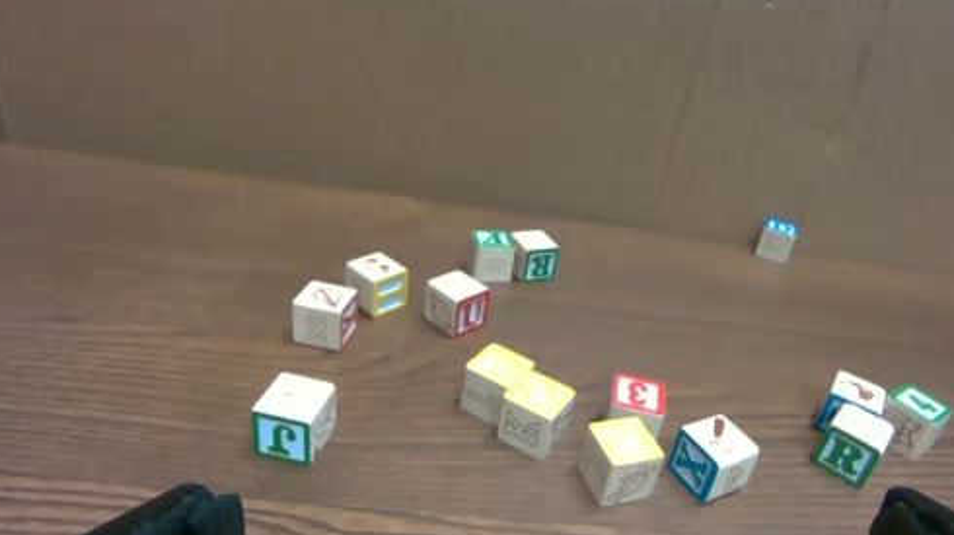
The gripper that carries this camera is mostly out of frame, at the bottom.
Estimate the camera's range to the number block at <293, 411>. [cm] 30.0
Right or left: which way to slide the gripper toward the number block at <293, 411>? left
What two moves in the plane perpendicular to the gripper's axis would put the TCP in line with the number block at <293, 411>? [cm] left 11.3, down 10.7
